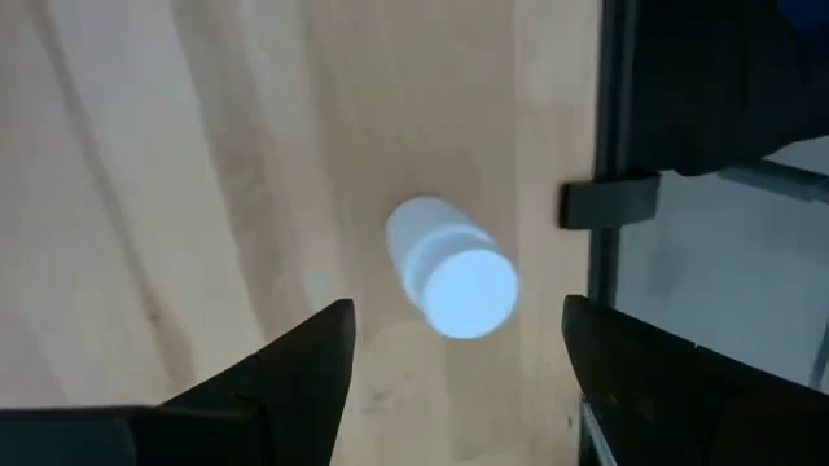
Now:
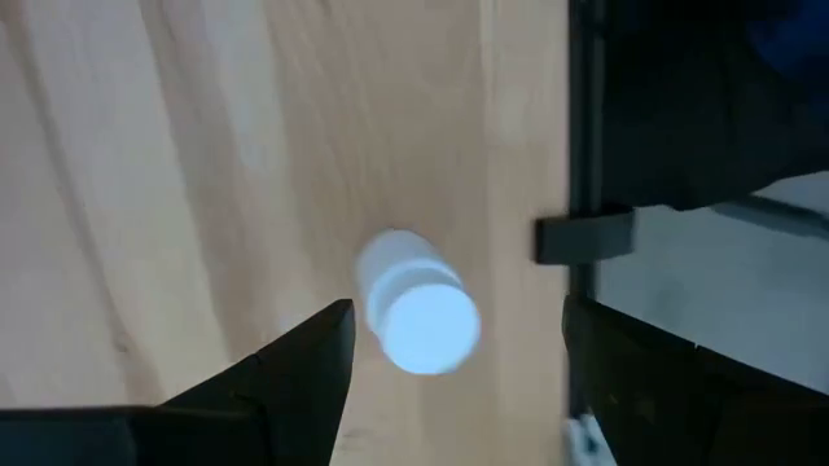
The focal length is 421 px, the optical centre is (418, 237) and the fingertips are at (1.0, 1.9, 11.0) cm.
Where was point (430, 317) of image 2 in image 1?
[471, 282]
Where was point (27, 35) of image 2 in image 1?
out of view
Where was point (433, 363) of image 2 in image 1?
[472, 327]
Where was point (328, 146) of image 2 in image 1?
[354, 109]
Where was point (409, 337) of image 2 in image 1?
[450, 303]
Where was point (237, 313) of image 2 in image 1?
[267, 280]
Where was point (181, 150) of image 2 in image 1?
[206, 111]
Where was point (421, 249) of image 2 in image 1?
[451, 215]
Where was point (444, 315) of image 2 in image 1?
[485, 280]
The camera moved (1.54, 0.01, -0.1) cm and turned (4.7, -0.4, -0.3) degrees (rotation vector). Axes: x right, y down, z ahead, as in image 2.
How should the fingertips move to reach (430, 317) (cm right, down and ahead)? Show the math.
Match in image 1: (471, 282)
Lens distortion: small
Without the rotation = (471, 282) rotated by (-4.7, 0.4, 0.3) degrees = (474, 318)
Shift in x = 474 - 430 = 44 px
Pixels from centre = 474 - 418 = 56 px
Depth = (focal length * move right - pixels from centre * move ahead) / shift = (421 * 1.54 - 56 * (-0.1)) / 44 = (648.34 - (-5.6)) / 44 = 653.94 / 44 = 14.9 cm
Right of the camera = (x - centre x) * depth / focal length = (430 - 418) * 14.9 / 421 = 0.4 cm
Down from the camera = (y - centre y) * depth / focal length = (317 - 237) * 14.9 / 421 = 2.8 cm
From the fingertips = (right, down, depth) - fingertips = (0.4, 2.8, 14.9) - (1.0, 1.9, 11.0) = (-0.6, 0.9, 3.9) cm
Would the fingertips close on that exact spot? no
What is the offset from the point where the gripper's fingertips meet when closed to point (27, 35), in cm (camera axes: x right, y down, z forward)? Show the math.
Match in image 1: out of view, so can't triangulate
Estimated depth ~ 16.0 cm
Right of the camera ~ -15.0 cm
Down from the camera ~ -7.8 cm
From the fingertips = (right, down, depth) - fingertips = (-15.0, -7.8, 16.0) - (1.0, 1.9, 11.0) = (-16.0, -9.7, 5.0) cm
Would the fingertips close on that exact spot? no
